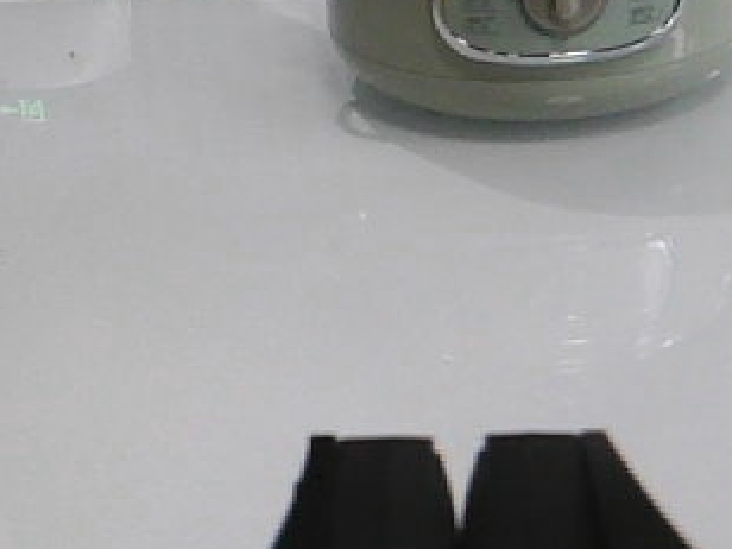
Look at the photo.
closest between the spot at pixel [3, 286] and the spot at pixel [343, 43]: The spot at pixel [3, 286]
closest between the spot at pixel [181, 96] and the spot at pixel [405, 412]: The spot at pixel [405, 412]
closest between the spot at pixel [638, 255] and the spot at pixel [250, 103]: The spot at pixel [638, 255]
